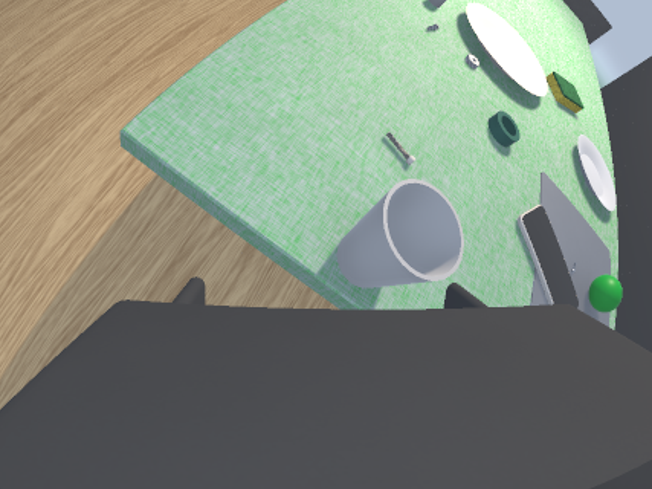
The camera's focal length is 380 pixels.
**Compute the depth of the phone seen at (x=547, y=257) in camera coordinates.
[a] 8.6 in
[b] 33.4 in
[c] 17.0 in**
c

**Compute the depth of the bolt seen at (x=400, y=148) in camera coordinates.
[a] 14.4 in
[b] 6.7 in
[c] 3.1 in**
a

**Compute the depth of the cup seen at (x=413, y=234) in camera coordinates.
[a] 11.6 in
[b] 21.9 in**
a

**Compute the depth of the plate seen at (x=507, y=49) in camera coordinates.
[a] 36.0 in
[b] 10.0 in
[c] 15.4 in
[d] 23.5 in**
d

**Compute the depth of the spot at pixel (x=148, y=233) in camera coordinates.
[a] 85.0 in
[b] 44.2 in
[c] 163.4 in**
b

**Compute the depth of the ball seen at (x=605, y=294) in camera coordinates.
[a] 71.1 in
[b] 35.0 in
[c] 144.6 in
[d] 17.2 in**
d

